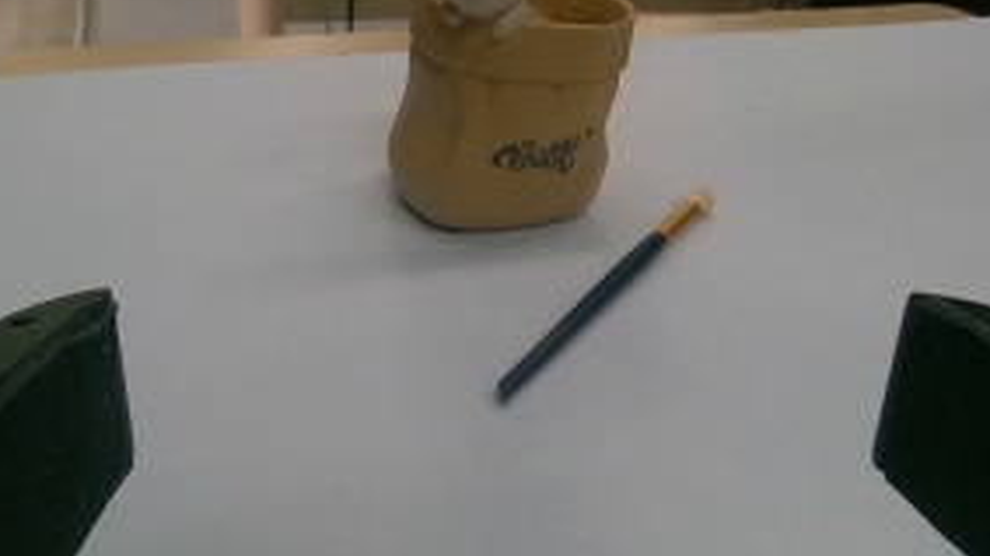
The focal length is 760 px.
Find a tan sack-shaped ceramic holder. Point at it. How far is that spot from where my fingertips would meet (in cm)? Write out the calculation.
Where the fingertips would meet: pixel (489, 320), depth ≈ 11.2 cm
Tan sack-shaped ceramic holder: pixel (498, 145), depth ≈ 26.0 cm
Forward = object depth − fingertip depth = 26.0 − 11.2 = 14.8 cm
Right of the fingertips ≈ 1.6 cm
Down from the fingertips ≈ -5.8 cm
Straight-line distance = √(forward² + right² + down²) = √(14.8² + 1.6² + (-5.8)²) = 16.0 cm
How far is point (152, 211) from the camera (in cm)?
28.6
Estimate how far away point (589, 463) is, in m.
0.199
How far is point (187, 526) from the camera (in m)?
0.177
